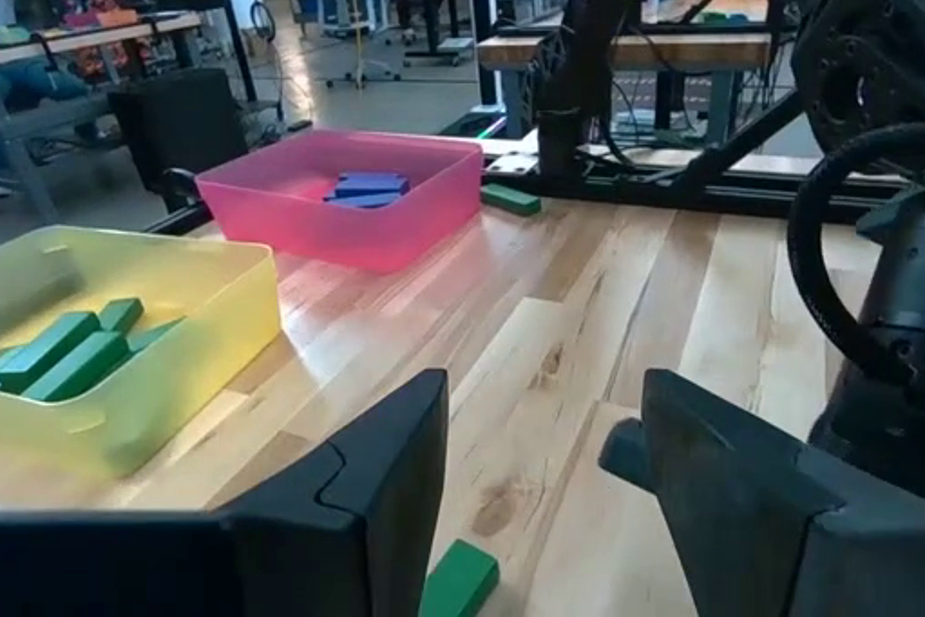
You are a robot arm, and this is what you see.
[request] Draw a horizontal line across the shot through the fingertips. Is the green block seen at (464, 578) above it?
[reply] no
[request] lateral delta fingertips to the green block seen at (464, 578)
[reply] left by 2.6 cm
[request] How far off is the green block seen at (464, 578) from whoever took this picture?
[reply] 26.0 cm
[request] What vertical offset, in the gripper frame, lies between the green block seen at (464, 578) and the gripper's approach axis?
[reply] down by 15.1 cm
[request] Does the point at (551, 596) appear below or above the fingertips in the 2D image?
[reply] below
